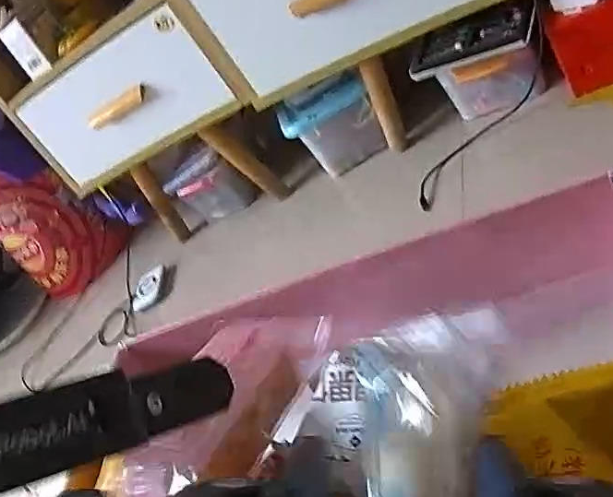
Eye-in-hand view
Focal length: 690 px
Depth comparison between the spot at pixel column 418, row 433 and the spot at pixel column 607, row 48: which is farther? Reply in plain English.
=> The spot at pixel column 607, row 48 is the more distant one.
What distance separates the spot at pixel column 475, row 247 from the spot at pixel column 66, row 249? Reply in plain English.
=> Around 1229 millimetres, point to point.
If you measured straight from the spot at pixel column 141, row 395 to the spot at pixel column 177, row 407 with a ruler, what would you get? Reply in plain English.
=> roughly 12 millimetres
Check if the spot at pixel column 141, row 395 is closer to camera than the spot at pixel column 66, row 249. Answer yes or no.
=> yes
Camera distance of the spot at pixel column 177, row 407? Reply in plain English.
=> The depth is 178 millimetres.
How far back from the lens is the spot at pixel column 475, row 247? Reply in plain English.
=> It's 261 millimetres away.
